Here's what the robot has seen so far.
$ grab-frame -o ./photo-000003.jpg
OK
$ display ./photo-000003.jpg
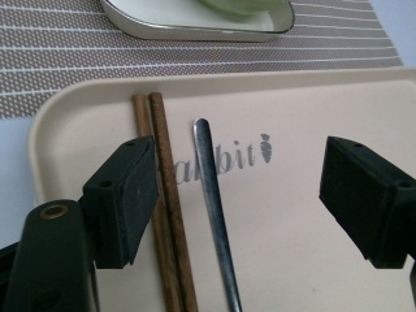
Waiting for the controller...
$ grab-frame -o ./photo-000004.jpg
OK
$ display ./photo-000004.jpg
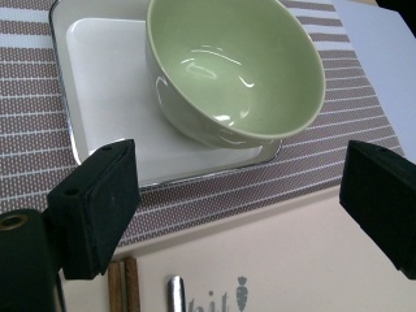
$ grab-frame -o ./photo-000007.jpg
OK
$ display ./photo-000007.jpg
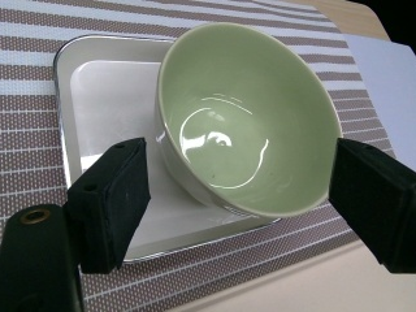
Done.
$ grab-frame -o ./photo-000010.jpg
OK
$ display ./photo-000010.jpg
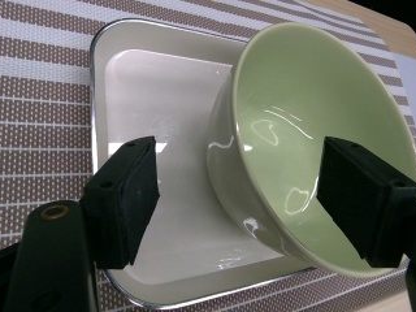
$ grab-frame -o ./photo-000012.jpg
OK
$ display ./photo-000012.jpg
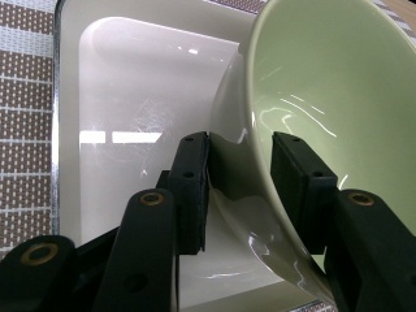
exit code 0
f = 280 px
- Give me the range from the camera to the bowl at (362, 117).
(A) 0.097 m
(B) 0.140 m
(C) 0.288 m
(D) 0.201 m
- (B) 0.140 m
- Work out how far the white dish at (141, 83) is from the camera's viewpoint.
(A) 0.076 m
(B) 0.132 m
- (B) 0.132 m
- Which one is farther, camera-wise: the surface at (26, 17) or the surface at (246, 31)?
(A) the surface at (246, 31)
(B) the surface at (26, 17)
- (A) the surface at (246, 31)
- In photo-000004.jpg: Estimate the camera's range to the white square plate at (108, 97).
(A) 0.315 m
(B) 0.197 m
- (B) 0.197 m
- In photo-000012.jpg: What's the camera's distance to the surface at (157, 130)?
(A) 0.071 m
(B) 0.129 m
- (B) 0.129 m
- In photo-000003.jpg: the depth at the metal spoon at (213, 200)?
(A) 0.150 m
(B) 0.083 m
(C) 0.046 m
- (A) 0.150 m
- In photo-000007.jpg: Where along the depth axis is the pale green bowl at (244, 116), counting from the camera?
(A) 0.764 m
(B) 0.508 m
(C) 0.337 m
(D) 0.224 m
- (D) 0.224 m
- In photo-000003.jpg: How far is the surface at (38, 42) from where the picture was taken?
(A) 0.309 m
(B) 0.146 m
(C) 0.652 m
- (B) 0.146 m
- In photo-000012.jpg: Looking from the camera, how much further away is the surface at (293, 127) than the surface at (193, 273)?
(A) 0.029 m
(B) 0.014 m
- (A) 0.029 m
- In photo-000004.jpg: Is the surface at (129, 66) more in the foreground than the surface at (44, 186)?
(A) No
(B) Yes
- (A) No
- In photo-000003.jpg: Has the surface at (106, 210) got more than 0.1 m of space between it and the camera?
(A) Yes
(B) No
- (B) No
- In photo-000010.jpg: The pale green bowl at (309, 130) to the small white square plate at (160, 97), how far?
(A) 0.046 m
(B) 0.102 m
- (B) 0.102 m
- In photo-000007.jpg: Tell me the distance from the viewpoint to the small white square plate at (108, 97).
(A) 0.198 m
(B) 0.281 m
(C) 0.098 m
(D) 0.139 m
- (A) 0.198 m
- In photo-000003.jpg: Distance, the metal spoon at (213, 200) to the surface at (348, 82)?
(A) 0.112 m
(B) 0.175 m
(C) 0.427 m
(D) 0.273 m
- (B) 0.175 m
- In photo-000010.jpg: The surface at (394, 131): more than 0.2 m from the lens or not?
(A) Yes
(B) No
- (B) No
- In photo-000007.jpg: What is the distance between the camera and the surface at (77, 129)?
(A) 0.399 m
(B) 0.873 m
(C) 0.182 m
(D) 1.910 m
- (C) 0.182 m
